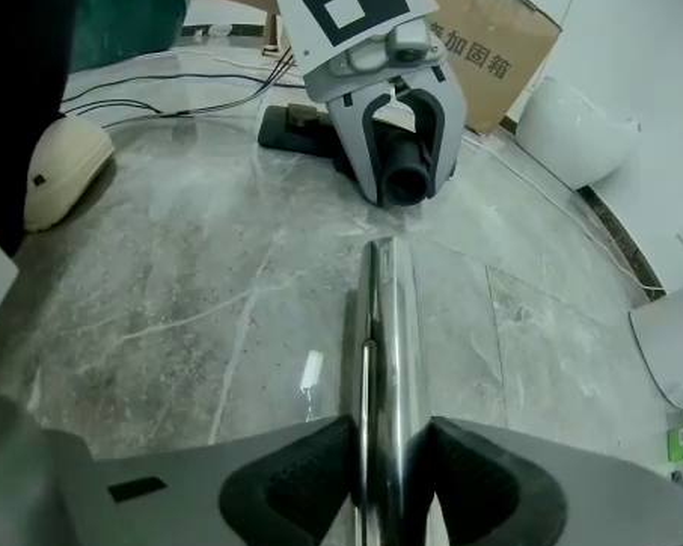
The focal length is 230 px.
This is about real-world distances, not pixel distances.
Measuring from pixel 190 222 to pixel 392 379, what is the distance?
17.8 cm

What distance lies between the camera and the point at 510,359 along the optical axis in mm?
144

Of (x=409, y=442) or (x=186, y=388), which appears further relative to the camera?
(x=186, y=388)

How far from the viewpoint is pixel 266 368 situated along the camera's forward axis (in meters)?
0.115

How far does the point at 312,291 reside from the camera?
149 millimetres

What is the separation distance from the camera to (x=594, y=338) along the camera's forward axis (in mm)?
187

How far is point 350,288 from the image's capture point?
156 millimetres

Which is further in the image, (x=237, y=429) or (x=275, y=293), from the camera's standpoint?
(x=275, y=293)

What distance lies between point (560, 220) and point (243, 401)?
0.714 metres

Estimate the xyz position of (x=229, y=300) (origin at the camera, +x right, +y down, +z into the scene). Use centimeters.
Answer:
(-6.7, 1.5, 13.5)

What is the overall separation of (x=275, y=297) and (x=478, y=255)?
20.4 centimetres

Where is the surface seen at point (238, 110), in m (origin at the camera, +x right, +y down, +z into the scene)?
(-0.161, -0.243, 0.310)

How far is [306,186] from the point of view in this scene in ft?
0.713

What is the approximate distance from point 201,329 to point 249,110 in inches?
13.52

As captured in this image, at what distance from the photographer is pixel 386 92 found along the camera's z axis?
0.499ft

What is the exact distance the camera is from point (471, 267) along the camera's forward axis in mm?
200

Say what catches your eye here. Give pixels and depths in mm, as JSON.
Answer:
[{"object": "chrome wand", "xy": [385, 352], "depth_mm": 102}]

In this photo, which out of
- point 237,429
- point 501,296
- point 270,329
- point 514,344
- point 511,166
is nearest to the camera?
point 237,429
